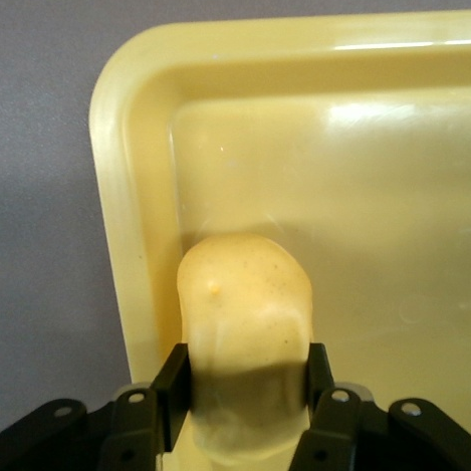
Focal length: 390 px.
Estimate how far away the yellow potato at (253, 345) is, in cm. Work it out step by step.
Real span: about 4.3 cm
Edges: (189, 353), (309, 340)
Span in pixels = sqrt((309 - 189)^2 + (353 - 340)^2) = 121 px
Distance from the camera = focal length * real span / span in pixels = 390 * 4.3 / 121 = 13.9 cm
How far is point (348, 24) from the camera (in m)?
0.149
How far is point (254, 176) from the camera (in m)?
0.183
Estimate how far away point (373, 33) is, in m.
0.151
